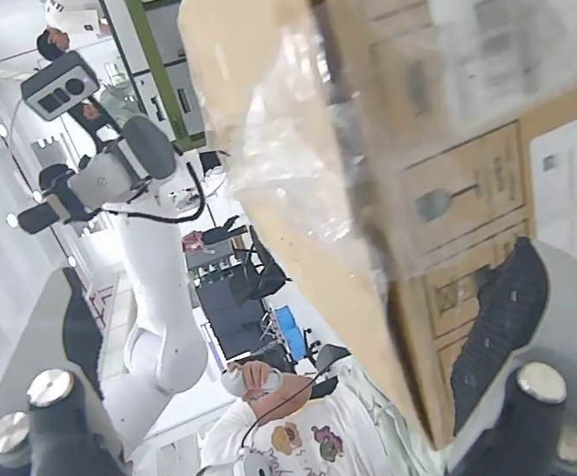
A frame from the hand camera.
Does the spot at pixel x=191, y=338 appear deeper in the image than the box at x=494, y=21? yes
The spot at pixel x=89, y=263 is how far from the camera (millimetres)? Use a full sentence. The camera sees the spot at pixel x=89, y=263 at a depth of 6999 mm.
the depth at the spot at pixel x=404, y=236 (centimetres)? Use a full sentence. From where the picture was taken, the spot at pixel x=404, y=236 is about 13.4 cm away.
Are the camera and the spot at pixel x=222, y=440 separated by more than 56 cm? yes
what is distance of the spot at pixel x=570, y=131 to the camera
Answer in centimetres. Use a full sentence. The spot at pixel x=570, y=131 lies at roughly 14.0 cm from the camera.
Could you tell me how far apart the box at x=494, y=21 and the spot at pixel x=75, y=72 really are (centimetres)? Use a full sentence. The direct distance between the box at x=494, y=21 and the spot at pixel x=75, y=72 works out to 38.3 cm.
